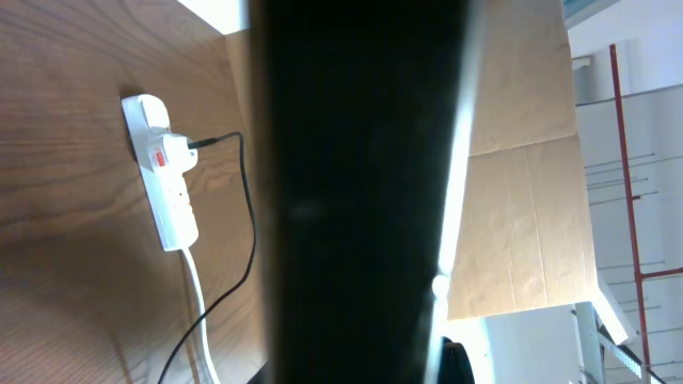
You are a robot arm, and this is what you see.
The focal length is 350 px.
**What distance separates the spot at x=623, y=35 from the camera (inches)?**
The camera sees the spot at x=623, y=35 at a depth of 98.8 in.

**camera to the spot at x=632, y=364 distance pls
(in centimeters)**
The spot at x=632, y=364 has a depth from the camera of 273.7 cm.

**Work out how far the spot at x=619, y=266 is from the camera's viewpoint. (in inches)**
The distance between the lens and the spot at x=619, y=266 is 112.8 in.

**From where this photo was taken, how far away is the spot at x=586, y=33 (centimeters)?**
The spot at x=586, y=33 appears at a camera distance of 229.0 cm.

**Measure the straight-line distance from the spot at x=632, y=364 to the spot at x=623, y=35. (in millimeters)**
Measured in 3D, the distance from the spot at x=632, y=364 to the spot at x=623, y=35 is 2541 mm.

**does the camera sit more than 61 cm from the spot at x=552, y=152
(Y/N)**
Y

